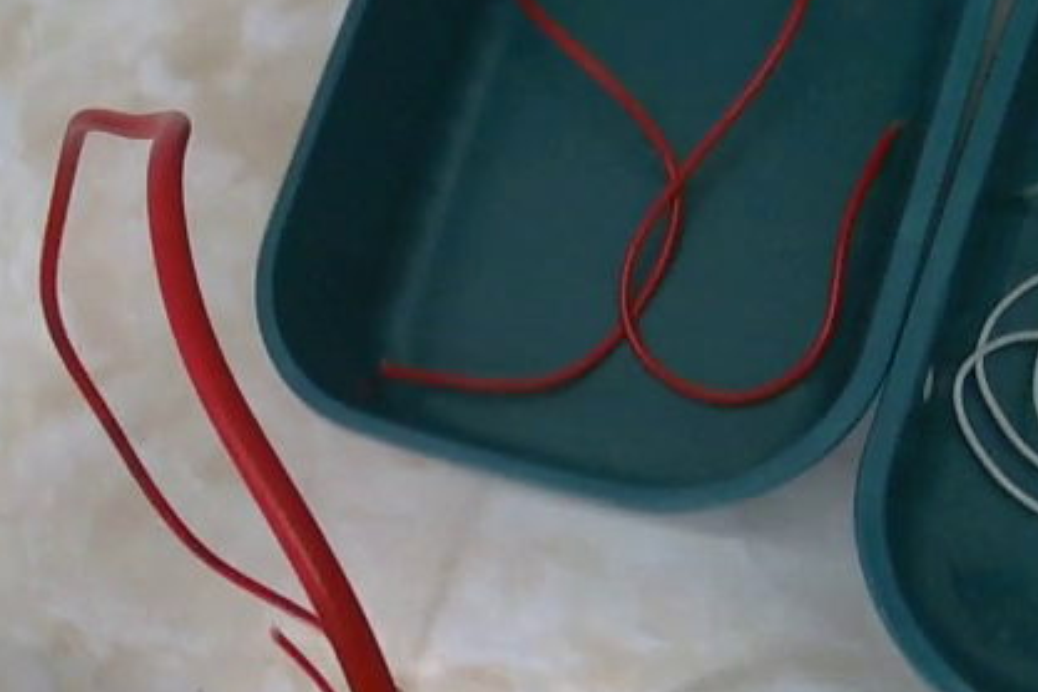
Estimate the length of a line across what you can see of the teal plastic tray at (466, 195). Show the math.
True span ≈ 16.6 cm
Edge pixels: (341, 28), (940, 197)
Span in the image = √((940 − 341)² + (197 − 28)²) = 622 px
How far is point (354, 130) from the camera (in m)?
0.29
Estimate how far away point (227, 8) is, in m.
0.40
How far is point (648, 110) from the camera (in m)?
0.31
